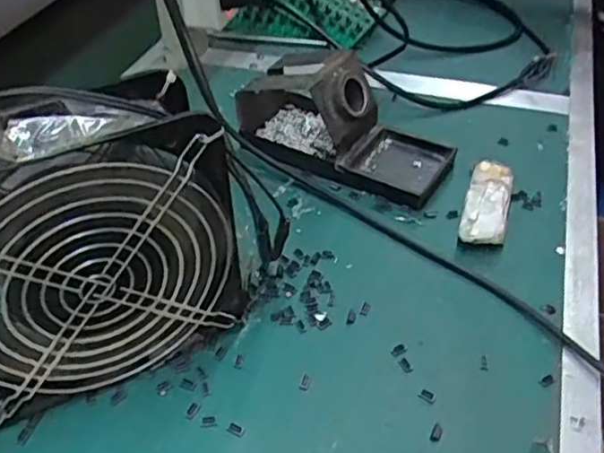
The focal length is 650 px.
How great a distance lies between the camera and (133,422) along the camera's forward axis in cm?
34.4

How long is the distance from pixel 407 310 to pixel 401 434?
3.17 inches

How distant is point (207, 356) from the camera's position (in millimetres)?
374

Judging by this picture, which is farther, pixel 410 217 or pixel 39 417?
pixel 410 217

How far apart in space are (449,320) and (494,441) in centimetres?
7.8

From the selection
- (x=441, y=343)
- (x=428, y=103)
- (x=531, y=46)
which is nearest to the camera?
(x=441, y=343)

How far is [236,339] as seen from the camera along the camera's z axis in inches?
15.08

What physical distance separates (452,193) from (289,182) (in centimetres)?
12.0

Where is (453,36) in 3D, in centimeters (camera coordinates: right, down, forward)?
(16.4, -20.5, 69.4)

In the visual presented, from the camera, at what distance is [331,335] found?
0.385m

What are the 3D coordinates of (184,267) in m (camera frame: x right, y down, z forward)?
(-0.061, 0.021, 0.339)

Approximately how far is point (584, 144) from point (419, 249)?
189 millimetres

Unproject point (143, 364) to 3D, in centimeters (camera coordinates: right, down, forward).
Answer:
(-8.9, 7.8, 36.9)

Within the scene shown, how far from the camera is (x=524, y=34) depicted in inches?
25.01

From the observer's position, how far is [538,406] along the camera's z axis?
0.344 metres

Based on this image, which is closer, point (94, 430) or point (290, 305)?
point (94, 430)

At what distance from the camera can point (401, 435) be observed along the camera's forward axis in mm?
335

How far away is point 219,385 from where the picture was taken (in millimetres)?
359

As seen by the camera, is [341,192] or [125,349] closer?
[125,349]

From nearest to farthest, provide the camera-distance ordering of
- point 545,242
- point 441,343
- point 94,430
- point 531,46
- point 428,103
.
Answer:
point 94,430 → point 441,343 → point 545,242 → point 428,103 → point 531,46

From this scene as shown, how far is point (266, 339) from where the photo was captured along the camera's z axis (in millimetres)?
384

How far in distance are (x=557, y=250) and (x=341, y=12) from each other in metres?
0.339
